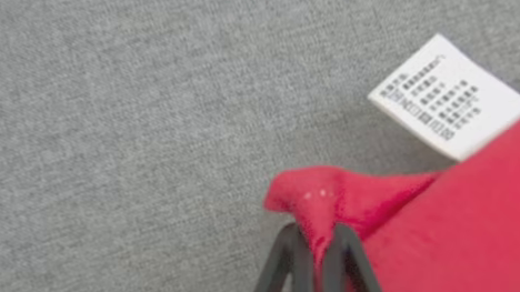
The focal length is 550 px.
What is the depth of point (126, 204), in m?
0.152
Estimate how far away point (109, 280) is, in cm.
14.8
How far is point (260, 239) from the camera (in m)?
0.153
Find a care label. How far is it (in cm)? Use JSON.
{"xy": [451, 103], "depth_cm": 13.1}
